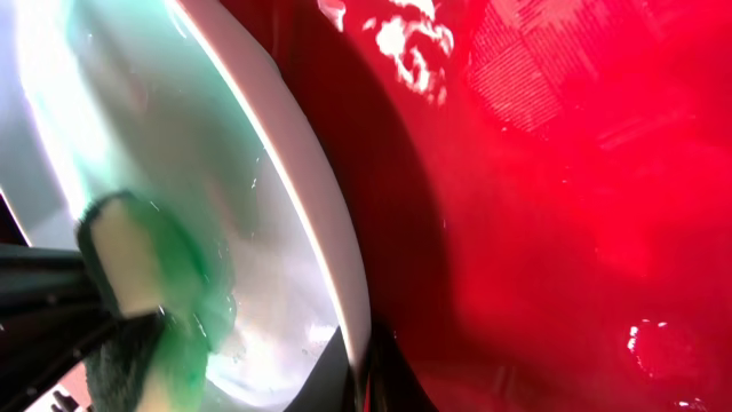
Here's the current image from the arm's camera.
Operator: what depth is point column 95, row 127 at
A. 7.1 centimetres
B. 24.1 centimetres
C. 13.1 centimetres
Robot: C.
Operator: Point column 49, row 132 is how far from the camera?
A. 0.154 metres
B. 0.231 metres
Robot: A.
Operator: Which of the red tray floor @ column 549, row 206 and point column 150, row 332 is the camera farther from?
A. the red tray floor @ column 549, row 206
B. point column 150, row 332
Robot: B.
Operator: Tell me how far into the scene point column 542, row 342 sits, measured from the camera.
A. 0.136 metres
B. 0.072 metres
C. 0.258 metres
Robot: B.
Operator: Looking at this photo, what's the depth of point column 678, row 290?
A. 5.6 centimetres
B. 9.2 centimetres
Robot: A.
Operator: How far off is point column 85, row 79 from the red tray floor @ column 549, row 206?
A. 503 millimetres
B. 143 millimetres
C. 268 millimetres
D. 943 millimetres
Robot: B.
